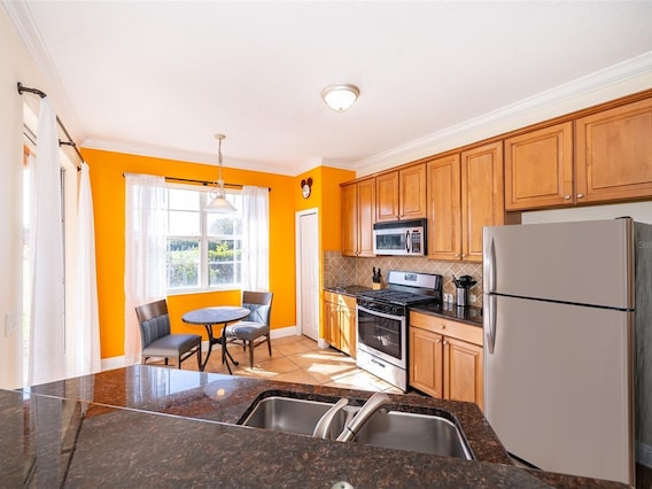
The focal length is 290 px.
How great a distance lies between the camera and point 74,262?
2.92 meters

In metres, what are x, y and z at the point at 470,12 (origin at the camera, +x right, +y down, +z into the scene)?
(0.77, -1.26, 1.62)

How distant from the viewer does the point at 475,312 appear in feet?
9.24

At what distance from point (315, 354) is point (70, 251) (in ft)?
10.2

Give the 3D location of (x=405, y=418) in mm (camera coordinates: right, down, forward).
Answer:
(293, 645, 1105)

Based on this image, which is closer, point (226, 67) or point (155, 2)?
point (155, 2)

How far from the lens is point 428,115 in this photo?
2892 millimetres

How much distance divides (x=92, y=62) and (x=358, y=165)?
331 cm

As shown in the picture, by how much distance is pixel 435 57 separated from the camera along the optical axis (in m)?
2.01

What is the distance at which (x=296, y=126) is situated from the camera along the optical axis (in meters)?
3.09

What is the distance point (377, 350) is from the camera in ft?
10.9

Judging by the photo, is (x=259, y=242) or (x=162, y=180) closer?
(x=162, y=180)

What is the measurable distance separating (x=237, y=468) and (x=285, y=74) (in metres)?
2.31

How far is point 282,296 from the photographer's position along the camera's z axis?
15.6ft

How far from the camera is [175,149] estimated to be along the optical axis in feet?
12.5

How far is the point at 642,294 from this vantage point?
6.95ft

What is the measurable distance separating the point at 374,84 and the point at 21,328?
2.80 metres

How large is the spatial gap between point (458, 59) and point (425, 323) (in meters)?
2.18

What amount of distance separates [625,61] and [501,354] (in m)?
2.18

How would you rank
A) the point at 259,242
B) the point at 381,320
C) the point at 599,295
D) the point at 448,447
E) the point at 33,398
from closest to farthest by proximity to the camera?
the point at 33,398, the point at 448,447, the point at 599,295, the point at 381,320, the point at 259,242

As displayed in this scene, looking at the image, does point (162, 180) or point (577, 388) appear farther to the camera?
point (162, 180)

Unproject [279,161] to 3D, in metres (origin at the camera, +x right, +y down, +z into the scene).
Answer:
(-0.71, -1.25, 4.36)

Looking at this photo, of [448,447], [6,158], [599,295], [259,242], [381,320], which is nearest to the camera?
[448,447]
